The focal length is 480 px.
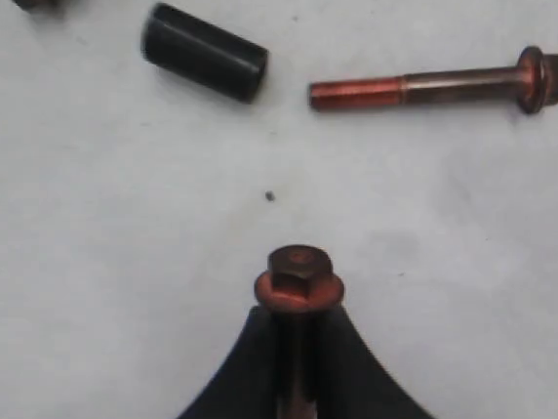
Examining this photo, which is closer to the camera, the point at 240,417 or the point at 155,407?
the point at 240,417

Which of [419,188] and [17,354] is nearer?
[419,188]

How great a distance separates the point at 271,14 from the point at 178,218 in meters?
0.089

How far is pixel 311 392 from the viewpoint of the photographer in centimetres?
11.1

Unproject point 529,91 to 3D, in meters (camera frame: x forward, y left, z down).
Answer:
(0.161, -0.085, -0.040)

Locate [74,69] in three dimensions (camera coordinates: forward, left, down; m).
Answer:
(0.193, 0.081, -0.055)

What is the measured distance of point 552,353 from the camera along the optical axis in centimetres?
19.1

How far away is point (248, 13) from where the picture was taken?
182mm

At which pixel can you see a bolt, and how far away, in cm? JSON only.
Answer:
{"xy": [298, 277], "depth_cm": 9.6}

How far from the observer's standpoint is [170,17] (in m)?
0.165

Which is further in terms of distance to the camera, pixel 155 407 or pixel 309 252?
pixel 155 407

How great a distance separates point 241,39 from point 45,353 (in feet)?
0.519

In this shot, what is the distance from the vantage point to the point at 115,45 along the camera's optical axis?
189mm

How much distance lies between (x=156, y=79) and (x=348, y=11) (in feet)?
0.258

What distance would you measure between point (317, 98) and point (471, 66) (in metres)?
0.060

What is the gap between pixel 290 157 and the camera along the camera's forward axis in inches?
7.48

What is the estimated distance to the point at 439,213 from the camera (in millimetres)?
187

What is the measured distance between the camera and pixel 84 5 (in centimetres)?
18.7
